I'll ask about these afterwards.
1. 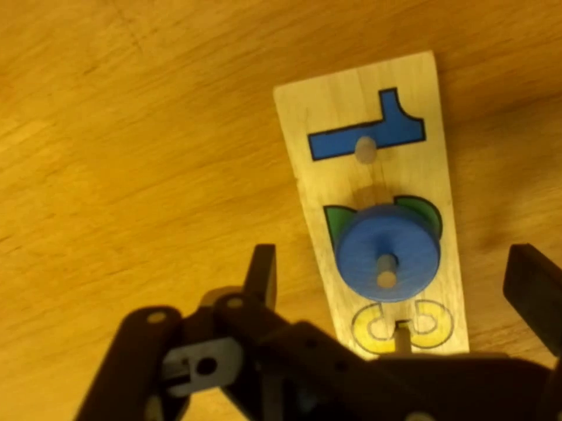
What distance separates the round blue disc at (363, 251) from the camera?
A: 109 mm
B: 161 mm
B: 161 mm
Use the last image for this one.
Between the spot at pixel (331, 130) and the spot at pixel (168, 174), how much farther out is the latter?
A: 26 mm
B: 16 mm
A: 26 mm
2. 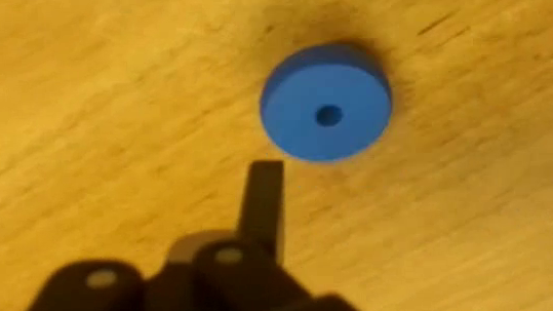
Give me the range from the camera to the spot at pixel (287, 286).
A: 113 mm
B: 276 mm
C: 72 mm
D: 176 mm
A: 113 mm
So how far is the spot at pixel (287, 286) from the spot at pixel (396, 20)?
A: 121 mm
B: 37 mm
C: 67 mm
A: 121 mm
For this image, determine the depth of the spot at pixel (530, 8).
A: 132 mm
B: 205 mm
B: 205 mm
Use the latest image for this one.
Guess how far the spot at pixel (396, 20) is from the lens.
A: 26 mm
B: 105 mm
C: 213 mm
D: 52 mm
C: 213 mm
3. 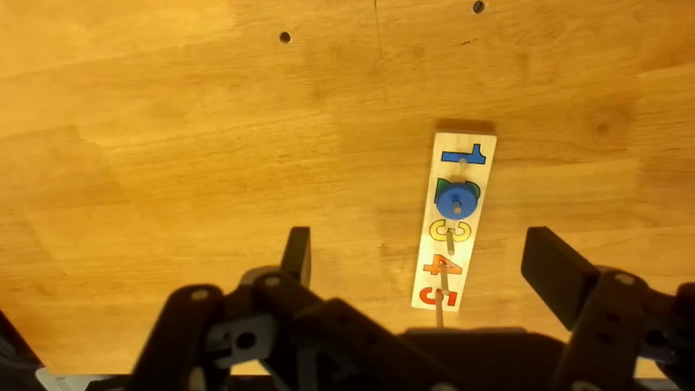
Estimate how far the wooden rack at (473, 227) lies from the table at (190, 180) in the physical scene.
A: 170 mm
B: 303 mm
B: 303 mm
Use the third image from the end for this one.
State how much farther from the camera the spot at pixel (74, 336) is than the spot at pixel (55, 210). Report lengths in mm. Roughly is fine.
31 mm.
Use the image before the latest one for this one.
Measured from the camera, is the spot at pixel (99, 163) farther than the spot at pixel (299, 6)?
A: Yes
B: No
A: Yes
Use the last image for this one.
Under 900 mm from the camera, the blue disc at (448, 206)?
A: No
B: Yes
B: Yes
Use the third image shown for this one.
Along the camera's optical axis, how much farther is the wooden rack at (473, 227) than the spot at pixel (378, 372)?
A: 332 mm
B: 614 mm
A: 332 mm
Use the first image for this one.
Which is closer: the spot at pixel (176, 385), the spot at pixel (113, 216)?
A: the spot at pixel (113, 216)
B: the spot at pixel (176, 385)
B: the spot at pixel (176, 385)
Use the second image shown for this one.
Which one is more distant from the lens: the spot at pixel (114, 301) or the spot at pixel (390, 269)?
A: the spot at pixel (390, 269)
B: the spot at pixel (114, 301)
A: the spot at pixel (390, 269)
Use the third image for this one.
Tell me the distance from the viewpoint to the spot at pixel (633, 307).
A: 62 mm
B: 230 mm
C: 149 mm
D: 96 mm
D: 96 mm
